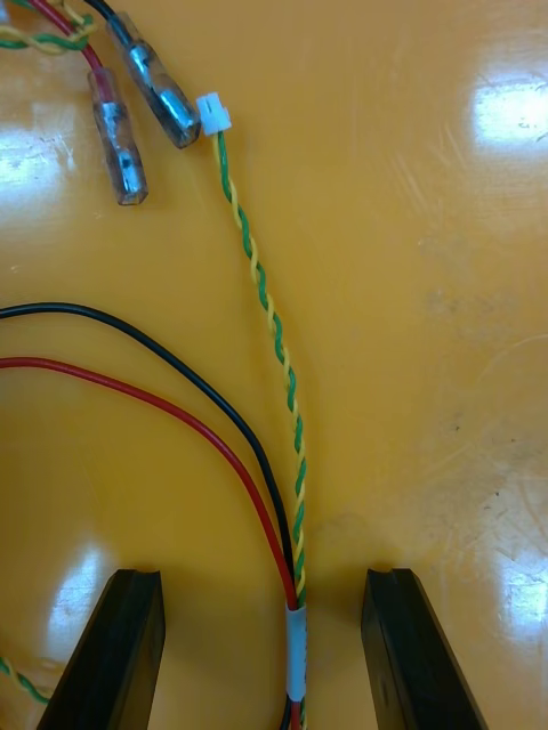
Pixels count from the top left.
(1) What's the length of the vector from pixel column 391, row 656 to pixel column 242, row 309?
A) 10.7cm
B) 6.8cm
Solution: B)
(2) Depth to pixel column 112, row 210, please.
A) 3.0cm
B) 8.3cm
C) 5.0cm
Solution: B)
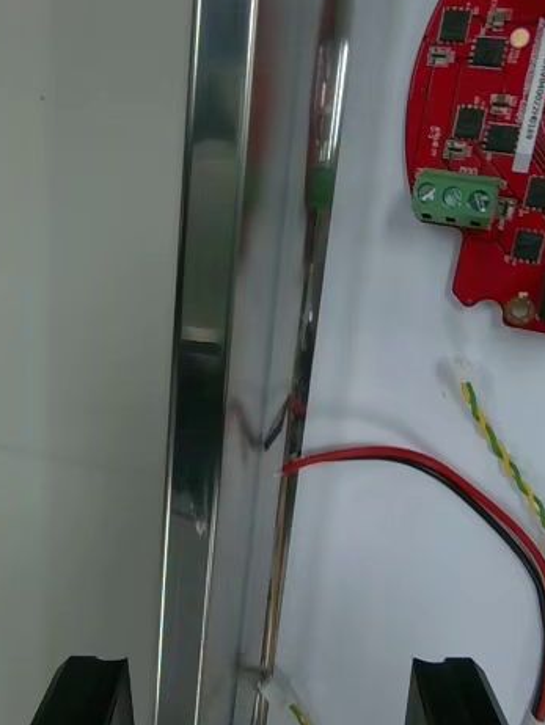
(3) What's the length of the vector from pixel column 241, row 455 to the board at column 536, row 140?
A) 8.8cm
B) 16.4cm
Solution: A)
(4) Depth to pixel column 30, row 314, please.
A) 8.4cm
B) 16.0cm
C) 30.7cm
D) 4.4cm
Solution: B)
